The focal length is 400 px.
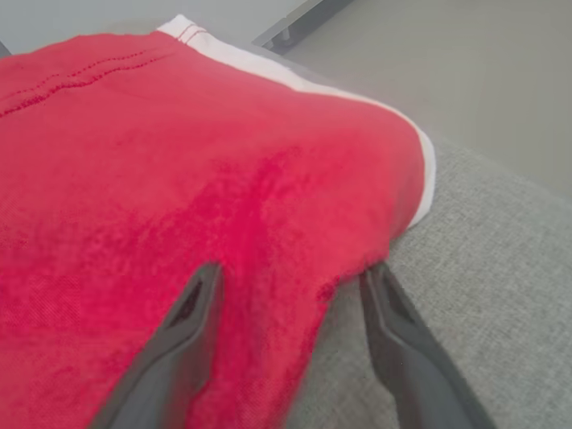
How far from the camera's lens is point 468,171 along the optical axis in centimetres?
14.4

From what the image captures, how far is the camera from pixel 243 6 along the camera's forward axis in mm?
627

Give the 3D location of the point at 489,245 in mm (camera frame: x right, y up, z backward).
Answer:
(64, -10, -124)

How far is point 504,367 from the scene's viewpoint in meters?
0.10

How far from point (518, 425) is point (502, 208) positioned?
67 mm

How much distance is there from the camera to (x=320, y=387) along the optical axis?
0.353ft

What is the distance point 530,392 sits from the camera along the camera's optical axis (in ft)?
0.32

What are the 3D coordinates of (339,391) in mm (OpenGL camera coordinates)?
(15, -49, -107)

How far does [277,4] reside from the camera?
0.67m

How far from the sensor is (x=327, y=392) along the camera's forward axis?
107 millimetres

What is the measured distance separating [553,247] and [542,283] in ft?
0.04

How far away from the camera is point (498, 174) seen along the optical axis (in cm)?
14.1

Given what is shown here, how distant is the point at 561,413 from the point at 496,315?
2.8 cm

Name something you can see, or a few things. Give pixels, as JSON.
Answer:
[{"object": "garment", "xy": [133, 179]}]
